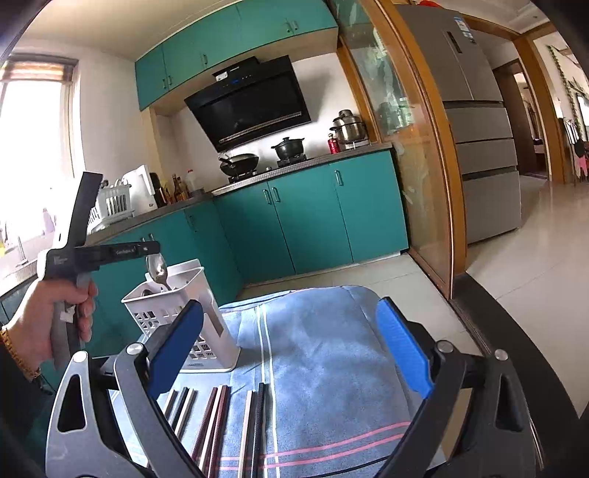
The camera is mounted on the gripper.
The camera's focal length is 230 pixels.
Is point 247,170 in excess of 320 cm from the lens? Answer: No
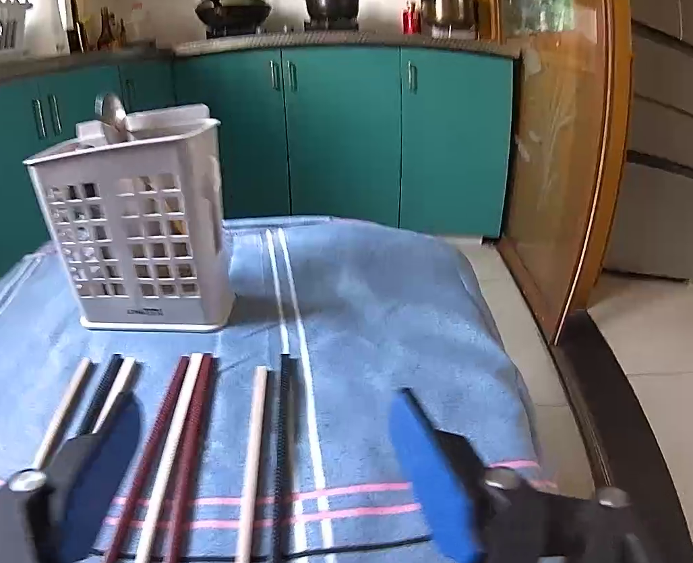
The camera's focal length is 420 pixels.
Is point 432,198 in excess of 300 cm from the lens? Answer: No
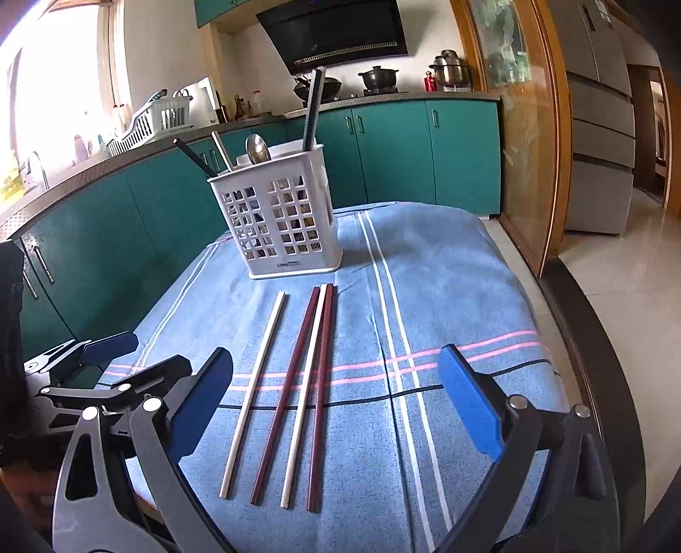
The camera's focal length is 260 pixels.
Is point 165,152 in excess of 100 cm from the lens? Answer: No
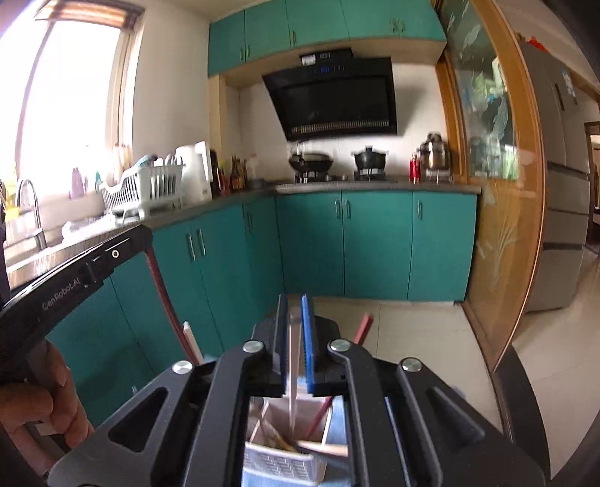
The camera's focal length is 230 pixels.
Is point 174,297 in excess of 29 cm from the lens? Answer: Yes
